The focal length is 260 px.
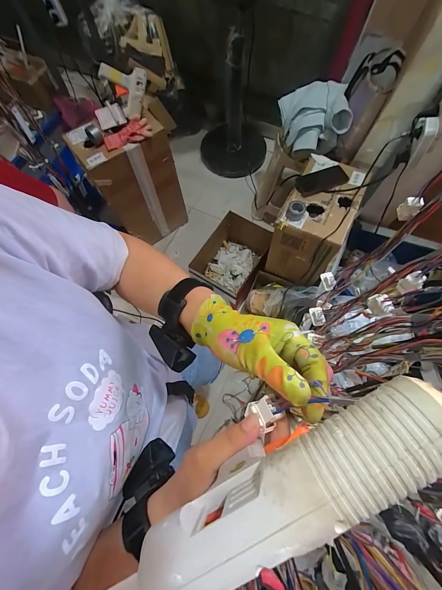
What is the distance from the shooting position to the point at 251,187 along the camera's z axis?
153.7 centimetres

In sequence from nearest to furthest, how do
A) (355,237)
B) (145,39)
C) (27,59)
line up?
1. (355,237)
2. (145,39)
3. (27,59)

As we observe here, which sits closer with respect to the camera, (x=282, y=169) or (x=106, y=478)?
(x=106, y=478)

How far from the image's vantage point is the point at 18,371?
20.2 cm

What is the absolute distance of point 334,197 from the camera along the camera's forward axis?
32.72 inches

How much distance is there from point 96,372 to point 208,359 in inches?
17.81

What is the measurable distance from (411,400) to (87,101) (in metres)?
1.854

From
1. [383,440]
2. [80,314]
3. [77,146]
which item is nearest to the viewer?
[383,440]

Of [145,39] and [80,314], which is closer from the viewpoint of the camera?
[80,314]

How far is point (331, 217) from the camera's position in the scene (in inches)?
31.64

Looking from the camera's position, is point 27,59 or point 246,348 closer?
point 246,348

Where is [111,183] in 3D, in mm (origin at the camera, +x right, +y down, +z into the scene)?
(-429, -435, 1002)

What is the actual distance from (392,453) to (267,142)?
1.926 meters

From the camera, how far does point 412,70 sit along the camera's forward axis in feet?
2.251

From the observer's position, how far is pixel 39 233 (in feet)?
0.728

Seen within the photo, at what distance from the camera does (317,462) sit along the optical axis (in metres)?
0.119

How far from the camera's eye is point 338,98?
952mm

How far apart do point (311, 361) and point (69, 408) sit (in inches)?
8.69

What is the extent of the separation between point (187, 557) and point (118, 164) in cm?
110.6

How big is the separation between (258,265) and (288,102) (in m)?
0.733

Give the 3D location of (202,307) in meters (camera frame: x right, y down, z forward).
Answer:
(-0.019, 0.013, 0.265)

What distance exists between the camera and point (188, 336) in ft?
0.993

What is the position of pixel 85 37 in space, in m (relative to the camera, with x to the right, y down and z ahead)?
(-0.764, -1.457, 1.449)
